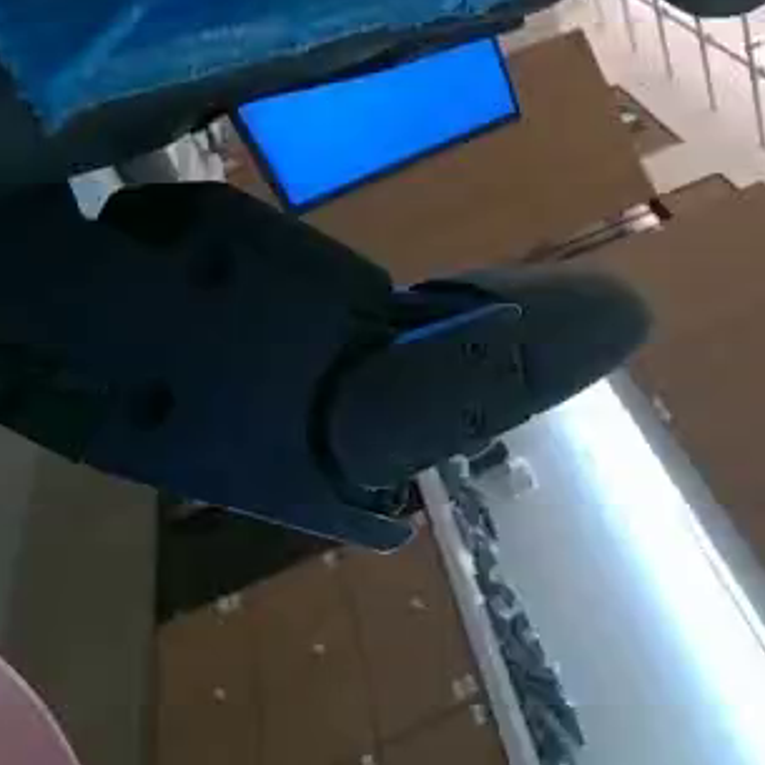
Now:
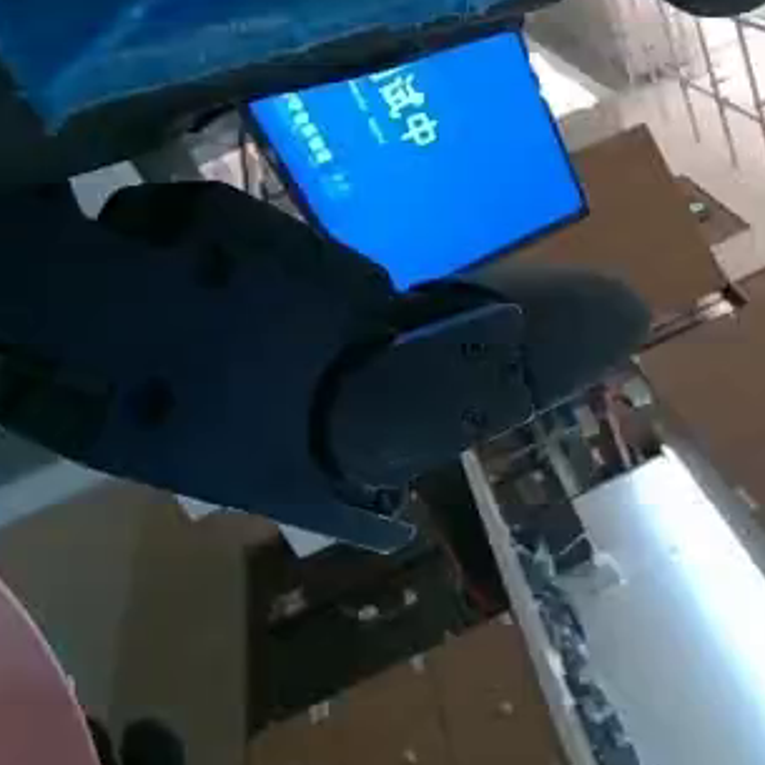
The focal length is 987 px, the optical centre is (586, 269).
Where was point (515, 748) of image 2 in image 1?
[424, 643]
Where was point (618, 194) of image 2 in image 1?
[551, 100]
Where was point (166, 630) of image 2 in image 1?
[72, 521]
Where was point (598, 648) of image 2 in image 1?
[508, 548]
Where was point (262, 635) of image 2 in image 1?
[171, 527]
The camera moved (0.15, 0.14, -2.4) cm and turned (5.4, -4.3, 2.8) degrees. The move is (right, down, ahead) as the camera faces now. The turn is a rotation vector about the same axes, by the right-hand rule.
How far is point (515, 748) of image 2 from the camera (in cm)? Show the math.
In image 1: (424, 643)
Lens distortion: small
Corrected for the turn = (424, 643) rotated by (-5.4, 4.3, -2.8) degrees = (515, 756)
Parallax in y = 756 - 748 = 8 px, too small to triangulate
Depth by eye ≈ 229.9 cm
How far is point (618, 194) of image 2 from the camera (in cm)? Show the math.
In image 1: (551, 100)
Lens distortion: small
Corrected for the turn = (551, 100) rotated by (-5.4, 4.3, -2.8) degrees = (619, 195)
Parallax in x = 619 - 618 = 1 px, too small to triangulate
Depth by eye ≈ 406.8 cm
